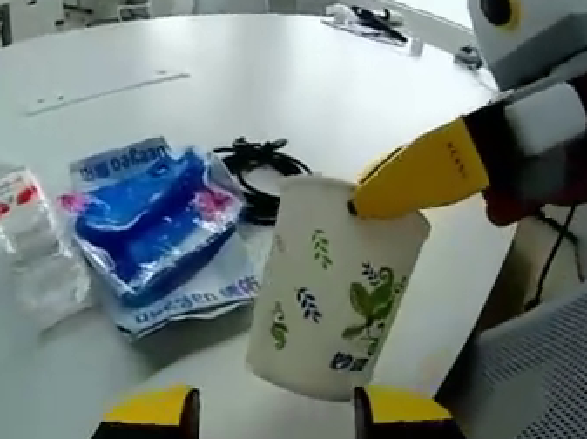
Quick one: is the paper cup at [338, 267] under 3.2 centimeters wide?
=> No.
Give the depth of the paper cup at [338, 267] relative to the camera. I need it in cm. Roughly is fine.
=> Depth: 13 centimeters.
